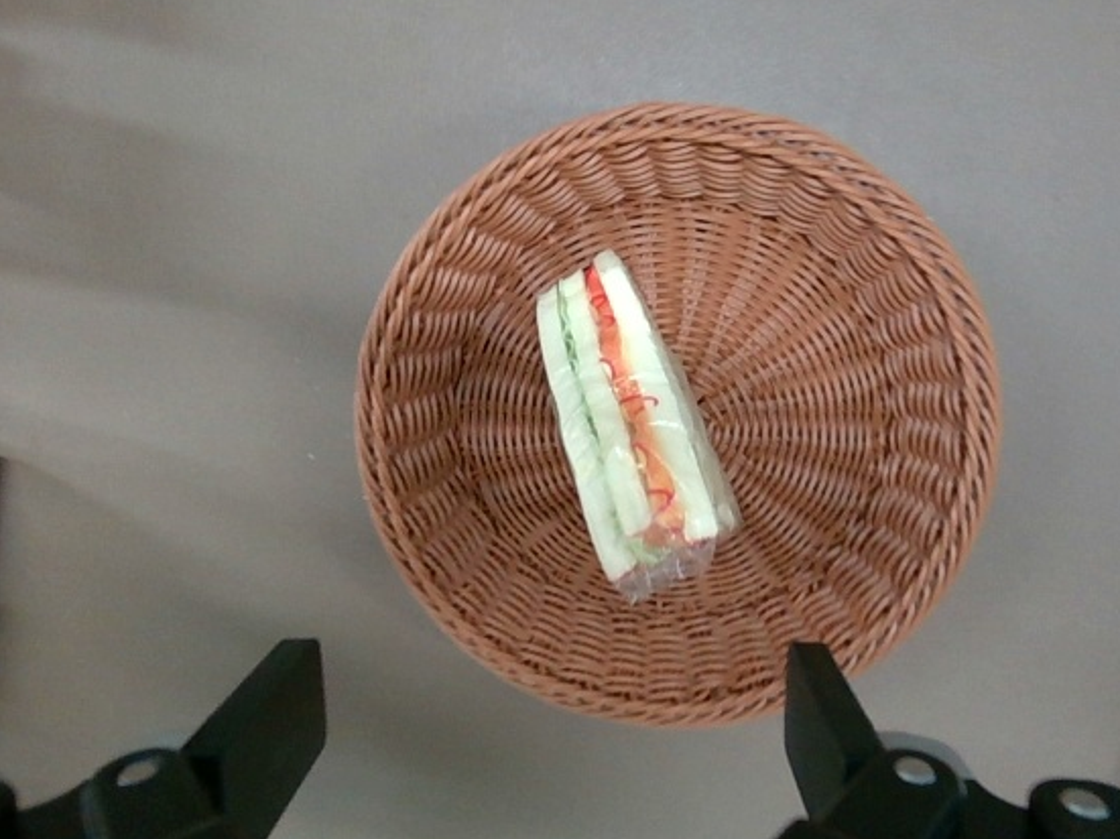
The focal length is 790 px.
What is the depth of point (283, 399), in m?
0.42
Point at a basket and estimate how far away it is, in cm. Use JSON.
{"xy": [858, 307], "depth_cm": 38.6}
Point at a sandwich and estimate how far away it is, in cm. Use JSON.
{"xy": [629, 419], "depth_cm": 31.1}
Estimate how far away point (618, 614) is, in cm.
42.2
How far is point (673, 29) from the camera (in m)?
0.38
